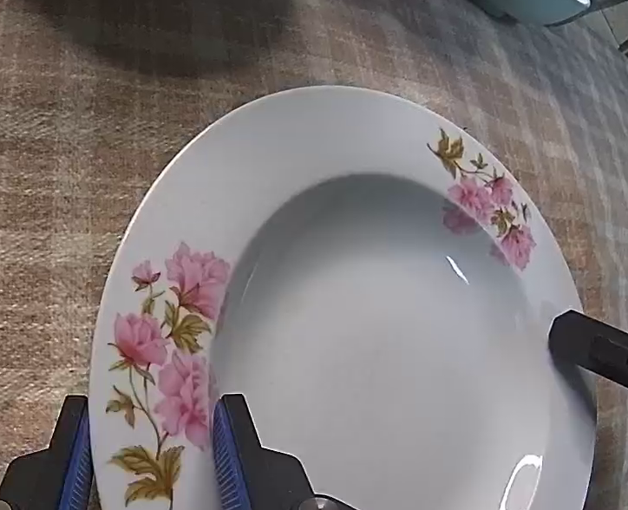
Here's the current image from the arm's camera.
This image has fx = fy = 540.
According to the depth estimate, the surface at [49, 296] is 13.2 cm from the camera.
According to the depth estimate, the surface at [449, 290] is 19.4 cm from the camera.
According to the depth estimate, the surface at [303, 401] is 15.2 cm from the camera.
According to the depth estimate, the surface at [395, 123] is 18.2 cm from the camera.
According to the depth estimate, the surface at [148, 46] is 16.8 cm from the camera.
